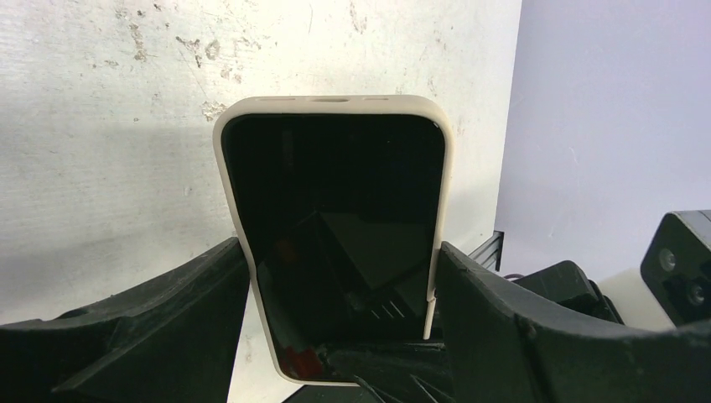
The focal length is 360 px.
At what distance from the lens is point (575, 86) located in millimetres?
673

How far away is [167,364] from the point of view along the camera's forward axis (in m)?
0.082

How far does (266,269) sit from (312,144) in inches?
2.19

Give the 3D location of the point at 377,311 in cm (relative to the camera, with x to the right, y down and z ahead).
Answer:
(1.0, 4.4, 15.0)

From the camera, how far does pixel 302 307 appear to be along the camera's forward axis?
14.9 centimetres

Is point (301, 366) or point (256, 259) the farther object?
point (301, 366)

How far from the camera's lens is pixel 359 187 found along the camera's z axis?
4.62 inches

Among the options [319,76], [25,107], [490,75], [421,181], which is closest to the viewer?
[421,181]

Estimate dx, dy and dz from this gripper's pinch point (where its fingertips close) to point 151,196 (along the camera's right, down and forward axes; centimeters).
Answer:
(-9.7, -2.2, 3.3)

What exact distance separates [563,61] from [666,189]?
0.948 ft

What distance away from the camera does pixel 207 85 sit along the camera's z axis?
19.6cm

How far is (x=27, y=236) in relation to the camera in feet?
0.476

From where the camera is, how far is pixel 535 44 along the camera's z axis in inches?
27.44

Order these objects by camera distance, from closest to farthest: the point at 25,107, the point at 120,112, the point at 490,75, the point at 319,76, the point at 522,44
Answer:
the point at 25,107
the point at 120,112
the point at 319,76
the point at 490,75
the point at 522,44

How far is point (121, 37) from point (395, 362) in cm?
18.8

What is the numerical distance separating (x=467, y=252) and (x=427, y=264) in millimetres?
526

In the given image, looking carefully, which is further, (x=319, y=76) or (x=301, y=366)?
(x=319, y=76)

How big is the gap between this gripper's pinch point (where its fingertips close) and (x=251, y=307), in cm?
13.1

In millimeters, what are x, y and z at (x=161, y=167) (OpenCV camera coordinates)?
(-98, -20, 184)

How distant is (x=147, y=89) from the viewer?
0.172 metres

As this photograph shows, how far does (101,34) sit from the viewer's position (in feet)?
0.504

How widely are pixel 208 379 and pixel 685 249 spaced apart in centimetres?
18.5

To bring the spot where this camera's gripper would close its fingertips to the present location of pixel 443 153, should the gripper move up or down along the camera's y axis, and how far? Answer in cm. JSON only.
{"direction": "up", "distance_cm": 3.3}

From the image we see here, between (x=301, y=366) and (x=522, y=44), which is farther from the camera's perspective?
(x=522, y=44)

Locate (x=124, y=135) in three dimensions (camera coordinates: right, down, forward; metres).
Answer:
(-0.107, -0.033, 0.167)

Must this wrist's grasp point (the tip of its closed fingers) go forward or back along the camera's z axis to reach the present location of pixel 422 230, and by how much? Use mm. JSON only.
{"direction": "back", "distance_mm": 23}

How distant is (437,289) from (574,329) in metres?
0.079
